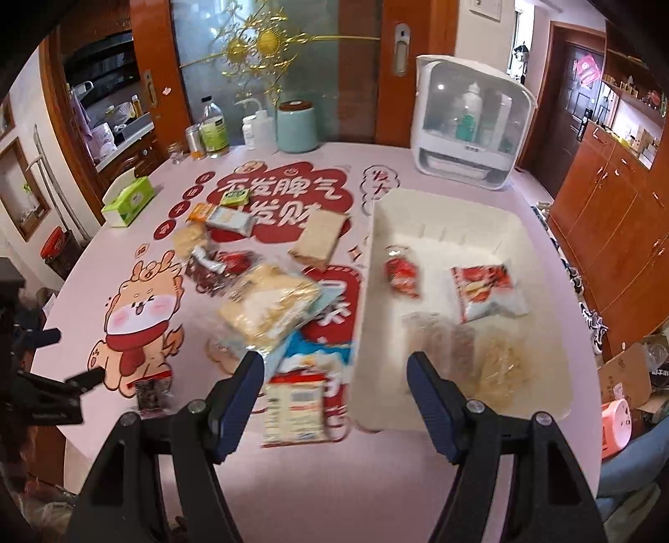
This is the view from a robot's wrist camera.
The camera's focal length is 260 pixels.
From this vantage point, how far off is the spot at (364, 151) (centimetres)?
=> Roughly 59.4 cm.
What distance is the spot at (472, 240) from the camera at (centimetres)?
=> Roughly 37.2 cm.
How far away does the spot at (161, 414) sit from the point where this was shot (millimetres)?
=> Roughly 224 mm.
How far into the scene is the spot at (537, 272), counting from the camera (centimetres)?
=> Roughly 25.9 cm.
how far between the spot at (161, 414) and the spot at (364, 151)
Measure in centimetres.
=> Roughly 68.5 cm.
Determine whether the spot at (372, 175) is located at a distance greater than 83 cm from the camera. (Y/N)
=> N.
